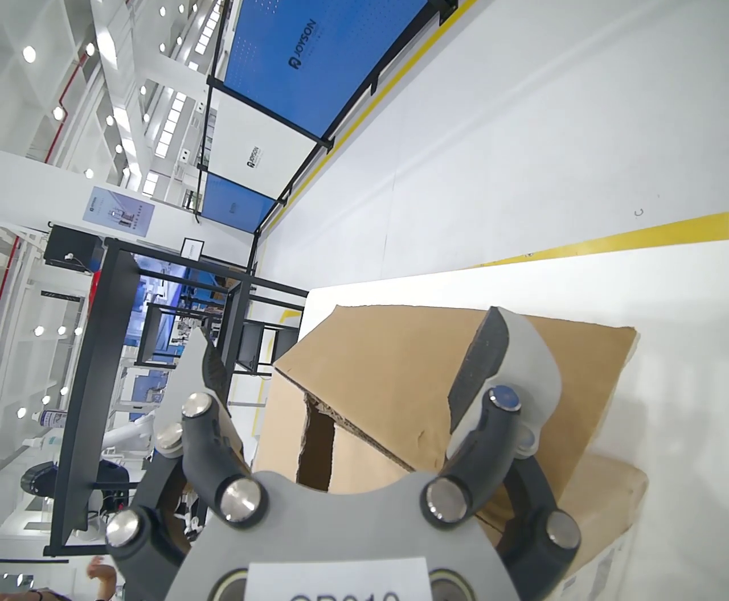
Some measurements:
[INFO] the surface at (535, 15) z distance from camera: 39.7 in
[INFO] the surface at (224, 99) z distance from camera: 89.3 in
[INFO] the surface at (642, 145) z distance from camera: 25.9 in
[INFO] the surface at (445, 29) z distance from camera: 59.7 in
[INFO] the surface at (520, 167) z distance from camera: 37.9 in
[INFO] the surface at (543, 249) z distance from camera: 33.9 in
